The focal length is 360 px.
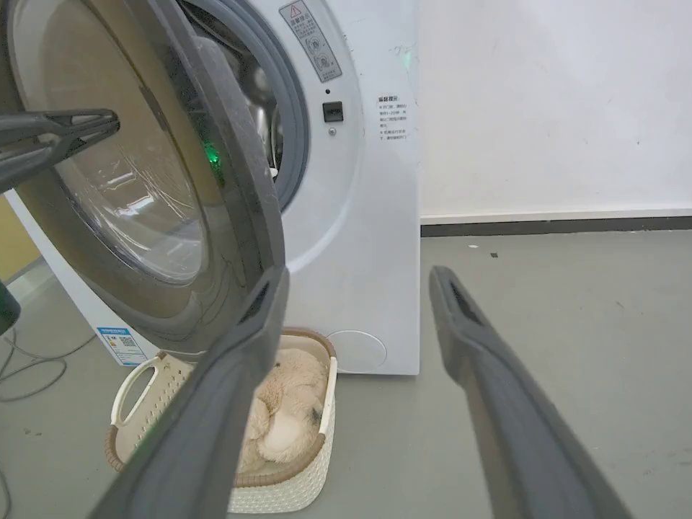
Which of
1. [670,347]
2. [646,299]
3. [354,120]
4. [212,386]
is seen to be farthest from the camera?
[646,299]

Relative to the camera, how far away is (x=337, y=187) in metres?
0.46

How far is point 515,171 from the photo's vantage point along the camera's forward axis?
897 mm

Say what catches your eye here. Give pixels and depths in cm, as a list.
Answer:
- white woven basket [296,490]: 44.1 cm
- grey gasket [296,130]: 42.3 cm
- cream plush toy [285,425]: 47.5 cm

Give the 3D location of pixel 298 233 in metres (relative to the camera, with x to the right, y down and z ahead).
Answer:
(-0.068, -0.036, 0.506)

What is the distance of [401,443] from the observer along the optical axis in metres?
0.57

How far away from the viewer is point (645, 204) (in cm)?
89.9

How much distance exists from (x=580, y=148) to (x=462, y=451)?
0.76m

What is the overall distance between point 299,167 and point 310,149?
0.03 meters

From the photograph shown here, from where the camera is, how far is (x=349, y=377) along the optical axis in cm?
68.0

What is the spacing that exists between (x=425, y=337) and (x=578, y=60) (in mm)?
690

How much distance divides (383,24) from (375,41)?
1.7 cm

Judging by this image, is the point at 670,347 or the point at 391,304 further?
the point at 670,347

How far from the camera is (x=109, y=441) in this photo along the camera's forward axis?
1.485 feet

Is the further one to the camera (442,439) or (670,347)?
(670,347)

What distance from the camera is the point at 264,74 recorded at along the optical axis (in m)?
0.41

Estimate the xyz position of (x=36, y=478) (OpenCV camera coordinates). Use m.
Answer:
(-0.531, 0.375, 0.584)

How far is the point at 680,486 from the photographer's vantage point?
458 millimetres
